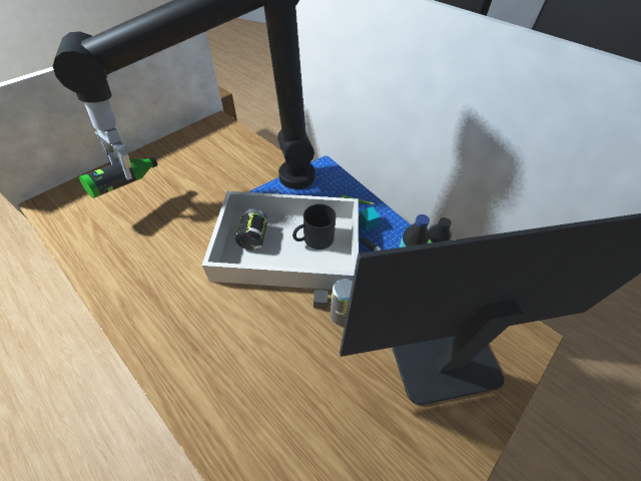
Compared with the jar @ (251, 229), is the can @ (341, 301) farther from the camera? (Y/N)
N.

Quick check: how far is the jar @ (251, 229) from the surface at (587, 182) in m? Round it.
Approx. 0.91 meters.

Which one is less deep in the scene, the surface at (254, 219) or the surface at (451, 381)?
The surface at (451, 381).

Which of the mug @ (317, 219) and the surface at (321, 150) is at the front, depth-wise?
The mug @ (317, 219).

